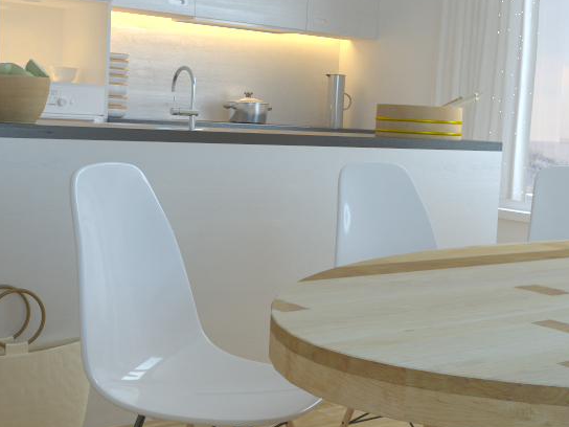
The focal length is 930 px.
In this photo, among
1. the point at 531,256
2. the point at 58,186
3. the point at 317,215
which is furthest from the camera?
the point at 317,215

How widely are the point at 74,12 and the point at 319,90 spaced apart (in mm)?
1896

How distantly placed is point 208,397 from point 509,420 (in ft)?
3.03

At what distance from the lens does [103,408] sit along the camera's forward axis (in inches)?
117

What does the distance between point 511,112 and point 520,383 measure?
426 cm

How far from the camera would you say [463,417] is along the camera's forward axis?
1.09 meters

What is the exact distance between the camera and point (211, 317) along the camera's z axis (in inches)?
125

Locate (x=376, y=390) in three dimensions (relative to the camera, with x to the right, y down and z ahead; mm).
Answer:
(112, 216, 1134)

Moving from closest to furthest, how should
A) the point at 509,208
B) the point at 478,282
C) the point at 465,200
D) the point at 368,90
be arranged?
the point at 478,282
the point at 465,200
the point at 509,208
the point at 368,90

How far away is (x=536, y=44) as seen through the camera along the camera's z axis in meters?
5.03

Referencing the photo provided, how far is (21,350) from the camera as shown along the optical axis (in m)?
2.64

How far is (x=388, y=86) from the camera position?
19.8ft

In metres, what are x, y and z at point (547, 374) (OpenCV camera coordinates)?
(0.31, 0.19, 1.10)

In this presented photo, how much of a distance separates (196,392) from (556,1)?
12.7 feet

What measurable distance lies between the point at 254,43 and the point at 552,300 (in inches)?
183

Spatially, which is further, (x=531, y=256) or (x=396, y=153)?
(x=396, y=153)

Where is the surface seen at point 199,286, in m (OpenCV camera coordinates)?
(-0.28, 0.24, 3.13)

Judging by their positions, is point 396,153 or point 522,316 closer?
point 522,316

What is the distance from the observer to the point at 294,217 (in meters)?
3.33

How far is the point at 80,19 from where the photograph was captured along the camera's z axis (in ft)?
16.5

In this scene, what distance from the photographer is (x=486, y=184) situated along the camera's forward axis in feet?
12.9

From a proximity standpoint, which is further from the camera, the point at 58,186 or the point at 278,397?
the point at 58,186

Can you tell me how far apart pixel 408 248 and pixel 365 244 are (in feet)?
0.52
